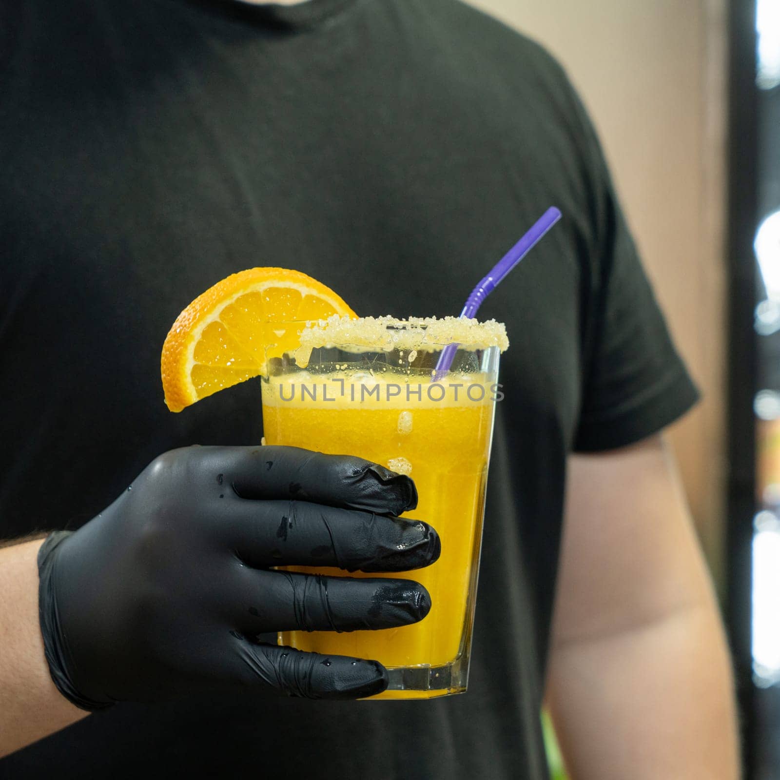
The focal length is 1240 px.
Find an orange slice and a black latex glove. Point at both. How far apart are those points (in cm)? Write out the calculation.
Orange slice: at (239, 331), depth ≈ 43.5 cm
Black latex glove: at (222, 581), depth ≈ 40.7 cm
Difference across the image ≈ 8.3 cm
Depth difference = 43.5 - 40.7 = 2.8 cm
Straight-line distance = sqrt(difference across the image^2 + depth difference^2) = sqrt(8.3^2 + 2.8^2) = 8.8 cm
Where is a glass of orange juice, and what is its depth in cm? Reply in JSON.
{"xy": [409, 438], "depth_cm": 42.1}
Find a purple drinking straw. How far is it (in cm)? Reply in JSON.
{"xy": [498, 278], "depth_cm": 47.2}
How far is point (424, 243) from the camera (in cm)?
56.5
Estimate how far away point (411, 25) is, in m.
0.616
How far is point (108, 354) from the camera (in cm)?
49.0
